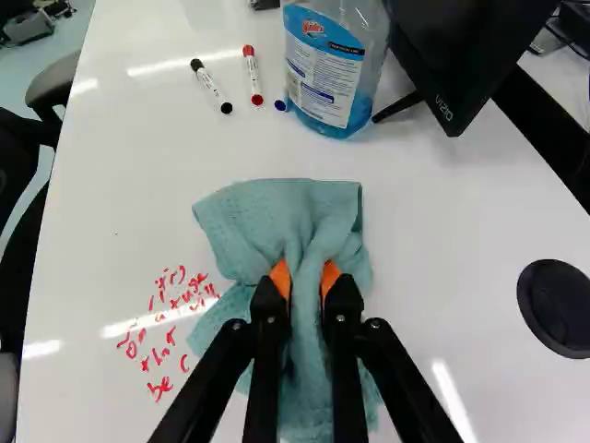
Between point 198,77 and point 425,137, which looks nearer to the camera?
point 425,137

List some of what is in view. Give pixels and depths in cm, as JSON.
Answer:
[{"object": "white table", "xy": [120, 202], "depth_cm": 25.5}]

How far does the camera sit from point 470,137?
27.8cm

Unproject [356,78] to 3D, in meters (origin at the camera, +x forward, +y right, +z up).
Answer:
(0.208, 0.050, 0.144)

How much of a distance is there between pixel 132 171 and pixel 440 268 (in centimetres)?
36.9

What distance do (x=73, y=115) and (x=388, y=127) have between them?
1.488ft

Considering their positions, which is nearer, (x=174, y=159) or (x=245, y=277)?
(x=245, y=277)

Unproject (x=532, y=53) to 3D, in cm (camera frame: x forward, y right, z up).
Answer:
(33.3, 36.7, 28.5)

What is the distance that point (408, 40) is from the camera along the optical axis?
24.8 cm

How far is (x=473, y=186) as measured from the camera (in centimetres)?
25.1

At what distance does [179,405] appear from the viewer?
0.282ft

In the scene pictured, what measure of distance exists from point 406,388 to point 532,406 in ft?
0.599

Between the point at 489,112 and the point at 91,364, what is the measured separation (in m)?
0.534

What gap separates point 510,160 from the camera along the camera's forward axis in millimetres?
264

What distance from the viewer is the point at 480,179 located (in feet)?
0.835

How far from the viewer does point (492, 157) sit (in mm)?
266

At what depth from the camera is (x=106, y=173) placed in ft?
0.889

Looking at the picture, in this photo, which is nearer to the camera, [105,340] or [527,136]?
[105,340]
